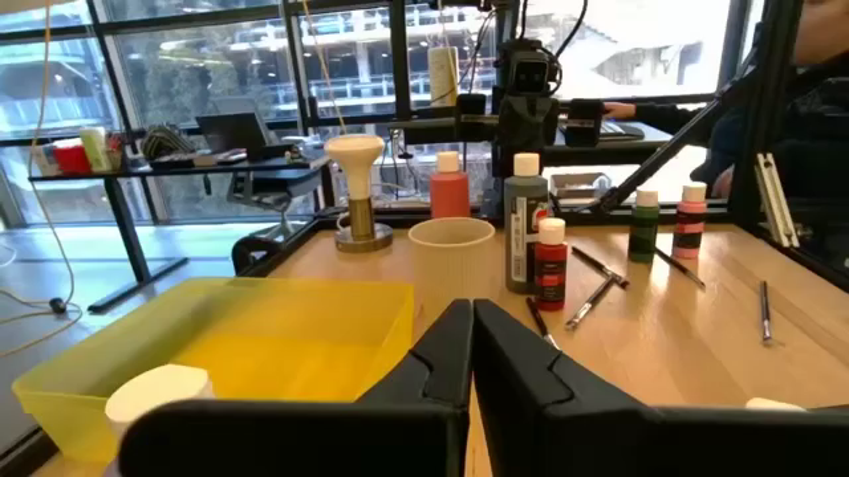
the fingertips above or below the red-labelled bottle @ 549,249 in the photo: below
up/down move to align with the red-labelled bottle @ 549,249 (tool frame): 10.4 centimeters down
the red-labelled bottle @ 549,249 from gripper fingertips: 35.8 centimeters
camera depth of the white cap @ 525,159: 47.1 centimeters
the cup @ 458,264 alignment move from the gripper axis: 1.6 centimeters right, 9.6 centimeters down
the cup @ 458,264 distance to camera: 38.9 centimeters
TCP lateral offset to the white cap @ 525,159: 9.5 centimeters right
